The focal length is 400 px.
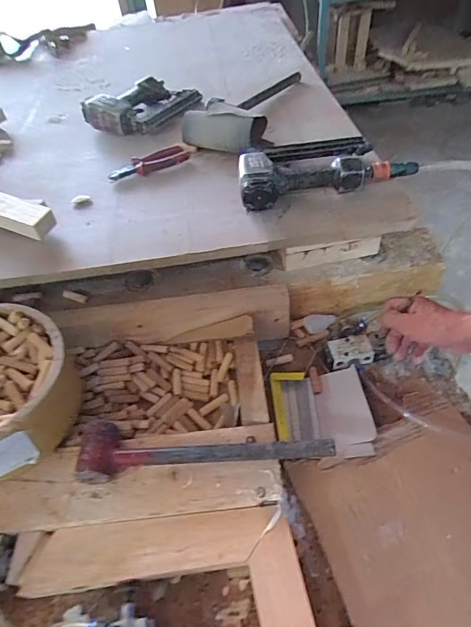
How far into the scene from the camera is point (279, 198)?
63.8cm

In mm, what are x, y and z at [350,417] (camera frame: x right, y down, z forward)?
(168, 152, 584)

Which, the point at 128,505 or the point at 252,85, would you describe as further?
the point at 252,85

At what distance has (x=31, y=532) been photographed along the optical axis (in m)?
0.487

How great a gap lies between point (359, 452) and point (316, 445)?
0.306 feet

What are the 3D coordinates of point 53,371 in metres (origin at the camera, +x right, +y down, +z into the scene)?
(-0.229, 0.073, 0.504)

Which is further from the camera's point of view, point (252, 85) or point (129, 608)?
point (252, 85)

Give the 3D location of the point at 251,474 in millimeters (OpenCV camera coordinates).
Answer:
(20, 199, 495)

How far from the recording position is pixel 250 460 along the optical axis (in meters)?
0.502

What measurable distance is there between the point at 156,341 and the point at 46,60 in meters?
1.008

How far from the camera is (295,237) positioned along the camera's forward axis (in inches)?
23.89

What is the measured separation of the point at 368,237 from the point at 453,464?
1.140 ft

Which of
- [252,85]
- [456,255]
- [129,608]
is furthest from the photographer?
[456,255]

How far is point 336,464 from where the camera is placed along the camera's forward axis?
544mm

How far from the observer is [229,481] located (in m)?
0.492

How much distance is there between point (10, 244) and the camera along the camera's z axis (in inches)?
25.15

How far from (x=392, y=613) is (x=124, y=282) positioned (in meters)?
0.575

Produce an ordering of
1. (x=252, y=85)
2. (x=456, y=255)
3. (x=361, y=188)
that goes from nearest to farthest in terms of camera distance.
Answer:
(x=361, y=188) < (x=252, y=85) < (x=456, y=255)

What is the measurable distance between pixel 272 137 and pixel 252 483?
650 mm

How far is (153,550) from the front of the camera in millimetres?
458

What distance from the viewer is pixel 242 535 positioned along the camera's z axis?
0.461m

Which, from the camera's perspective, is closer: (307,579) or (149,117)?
(307,579)

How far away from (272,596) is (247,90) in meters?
1.209
